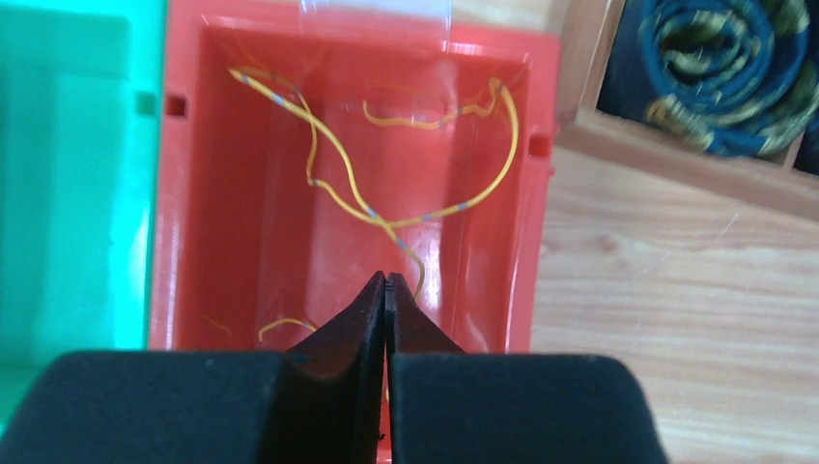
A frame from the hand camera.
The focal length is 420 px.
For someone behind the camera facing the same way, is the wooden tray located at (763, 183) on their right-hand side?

Yes.

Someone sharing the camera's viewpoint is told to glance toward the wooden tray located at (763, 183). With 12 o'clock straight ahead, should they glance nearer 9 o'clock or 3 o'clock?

3 o'clock.

